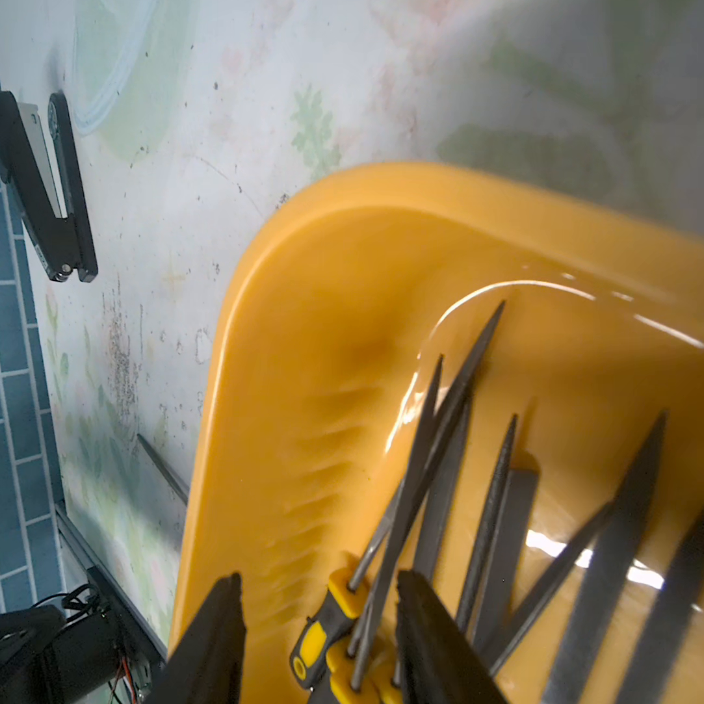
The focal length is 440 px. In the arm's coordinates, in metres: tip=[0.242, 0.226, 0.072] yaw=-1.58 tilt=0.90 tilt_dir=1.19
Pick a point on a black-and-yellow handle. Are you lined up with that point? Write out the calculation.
Black-and-yellow handle: at (329, 625)
Going straight down, the gripper lands at: (455, 499)
Offset right in the picture ≈ -0.041 m
Offset up in the picture ≈ -0.062 m
Picture right, in the arm's axes = (cos(yaw), sin(yaw)) = (cos(-1.58), sin(-1.58)) = (-0.009, -1.000)
Picture up, in the arm's axes = (-sin(yaw), cos(yaw)) = (1.000, -0.009)
Move = offset right · picture right + offset up · picture up = -0.041 · (-0.009, -1.000) + (-0.062) · (1.000, -0.009) = (-0.062, 0.042) m
Target = tip + move = (0.242, 0.226) + (-0.062, 0.042) = (0.180, 0.268) m
Length of the move = √((-0.062)² + 0.042²) = 0.075 m
Lined up (within 0.02 m)? 0.075 ≥ 0.02, so no
